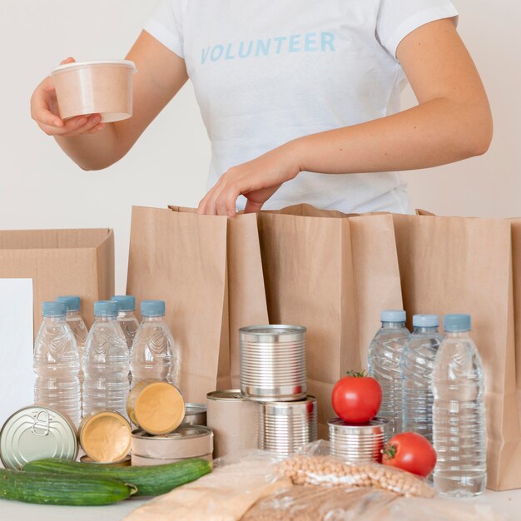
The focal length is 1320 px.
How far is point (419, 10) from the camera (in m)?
2.009
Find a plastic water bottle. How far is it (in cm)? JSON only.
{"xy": [458, 413], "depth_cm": 158.7}
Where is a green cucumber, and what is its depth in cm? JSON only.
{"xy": [130, 474], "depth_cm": 158.9}
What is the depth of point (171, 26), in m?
2.348
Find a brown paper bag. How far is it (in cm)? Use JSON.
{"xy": [475, 292], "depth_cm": 163.7}
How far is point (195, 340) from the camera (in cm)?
182.9
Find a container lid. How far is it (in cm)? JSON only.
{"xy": [91, 64], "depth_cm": 181.8}
